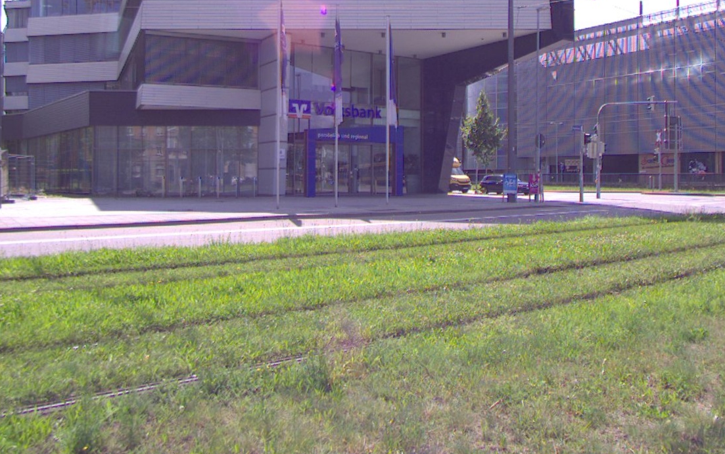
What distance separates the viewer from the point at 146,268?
8941mm

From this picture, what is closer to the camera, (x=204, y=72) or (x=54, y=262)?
(x=54, y=262)

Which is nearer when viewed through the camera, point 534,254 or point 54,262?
point 54,262

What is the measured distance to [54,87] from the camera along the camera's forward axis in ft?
164

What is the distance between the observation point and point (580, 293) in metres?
7.63

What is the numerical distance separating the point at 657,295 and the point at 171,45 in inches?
1197

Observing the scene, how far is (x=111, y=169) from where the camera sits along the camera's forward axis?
35.4 m

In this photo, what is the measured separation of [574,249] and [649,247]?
1859mm

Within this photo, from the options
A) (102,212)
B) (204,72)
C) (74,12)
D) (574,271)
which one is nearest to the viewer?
(574,271)

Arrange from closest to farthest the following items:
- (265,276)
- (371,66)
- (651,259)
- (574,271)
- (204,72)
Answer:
1. (265,276)
2. (574,271)
3. (651,259)
4. (204,72)
5. (371,66)

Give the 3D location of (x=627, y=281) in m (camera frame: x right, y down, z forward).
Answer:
(3.34, 0.65, 8.40)

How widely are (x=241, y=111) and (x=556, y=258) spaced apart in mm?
27270

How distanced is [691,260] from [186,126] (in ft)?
97.6

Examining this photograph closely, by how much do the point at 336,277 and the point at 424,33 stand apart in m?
28.6

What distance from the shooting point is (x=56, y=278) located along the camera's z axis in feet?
26.7

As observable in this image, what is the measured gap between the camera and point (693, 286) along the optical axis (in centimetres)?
733

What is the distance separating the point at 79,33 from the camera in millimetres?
49274

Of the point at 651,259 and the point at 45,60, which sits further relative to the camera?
the point at 45,60

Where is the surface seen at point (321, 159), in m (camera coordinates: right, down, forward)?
(-2.75, -4.27, 42.17)

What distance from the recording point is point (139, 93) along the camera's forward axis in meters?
32.1

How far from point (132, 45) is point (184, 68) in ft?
15.0

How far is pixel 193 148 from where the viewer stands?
117 ft

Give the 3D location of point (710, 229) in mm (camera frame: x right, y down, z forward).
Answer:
(7630, 27, 14518)
